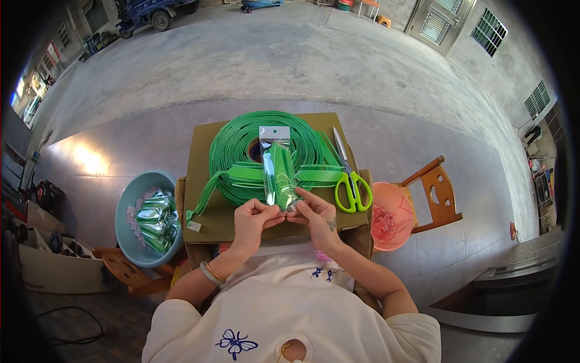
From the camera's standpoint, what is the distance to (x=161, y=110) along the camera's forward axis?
45.34 inches

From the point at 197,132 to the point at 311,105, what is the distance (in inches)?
35.49

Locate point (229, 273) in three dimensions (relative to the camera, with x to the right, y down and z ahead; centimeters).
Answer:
(-10.4, 17.0, 30.5)

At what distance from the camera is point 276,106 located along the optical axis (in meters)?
1.178

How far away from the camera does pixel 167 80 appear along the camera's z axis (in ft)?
4.253

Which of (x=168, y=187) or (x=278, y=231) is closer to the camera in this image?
(x=278, y=231)

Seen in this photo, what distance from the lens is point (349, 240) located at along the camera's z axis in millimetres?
466

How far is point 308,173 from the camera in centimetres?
40.3

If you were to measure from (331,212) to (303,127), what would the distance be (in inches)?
8.92

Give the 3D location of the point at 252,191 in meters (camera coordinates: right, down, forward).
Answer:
(-0.068, 0.019, 0.380)

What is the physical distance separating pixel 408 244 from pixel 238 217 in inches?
38.88

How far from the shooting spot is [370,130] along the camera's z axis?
1.132 meters

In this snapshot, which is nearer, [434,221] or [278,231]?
[278,231]

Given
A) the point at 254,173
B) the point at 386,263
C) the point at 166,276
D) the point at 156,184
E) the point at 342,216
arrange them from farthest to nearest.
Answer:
the point at 386,263 → the point at 156,184 → the point at 166,276 → the point at 342,216 → the point at 254,173

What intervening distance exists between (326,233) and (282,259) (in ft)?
0.359

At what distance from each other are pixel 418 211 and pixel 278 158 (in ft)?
3.416

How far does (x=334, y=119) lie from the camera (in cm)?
52.4

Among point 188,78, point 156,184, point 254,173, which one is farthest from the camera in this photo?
point 188,78

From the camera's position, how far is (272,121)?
459 mm

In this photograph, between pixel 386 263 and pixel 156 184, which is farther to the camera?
pixel 386 263

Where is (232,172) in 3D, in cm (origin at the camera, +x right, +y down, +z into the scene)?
(-10.5, -2.0, 35.8)

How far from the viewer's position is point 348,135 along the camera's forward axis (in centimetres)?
109.8

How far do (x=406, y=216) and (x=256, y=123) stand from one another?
2.013ft
